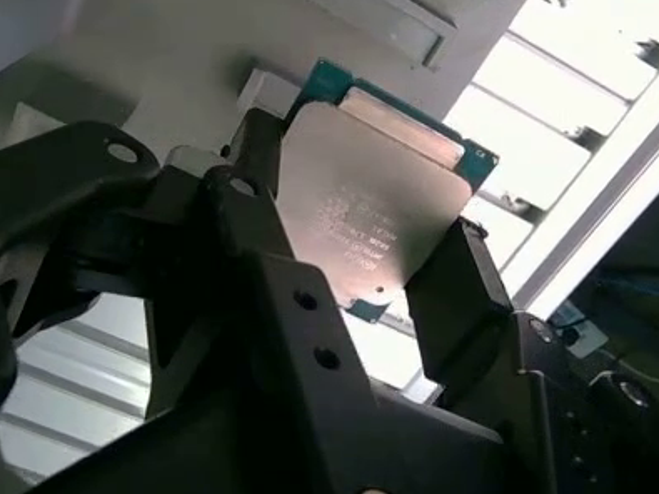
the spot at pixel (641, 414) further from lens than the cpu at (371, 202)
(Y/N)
N
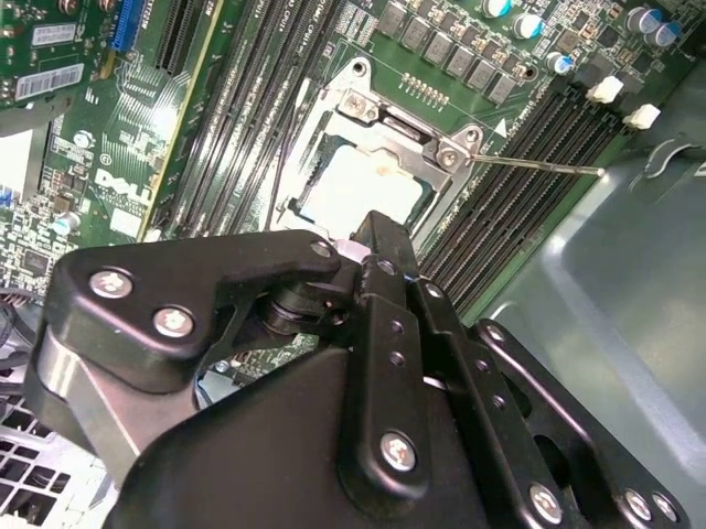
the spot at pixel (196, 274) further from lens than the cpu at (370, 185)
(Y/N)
N
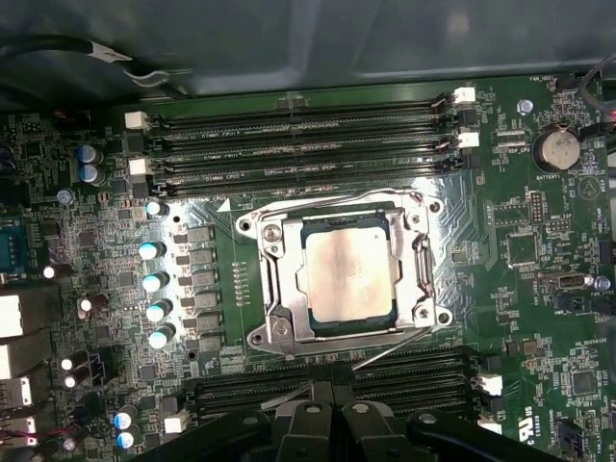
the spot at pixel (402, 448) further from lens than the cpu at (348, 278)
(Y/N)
N
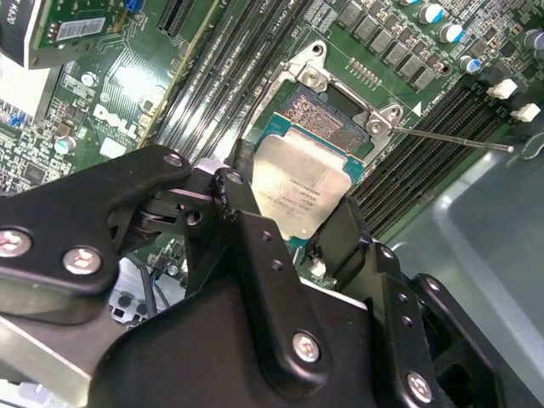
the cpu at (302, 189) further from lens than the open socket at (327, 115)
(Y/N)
N
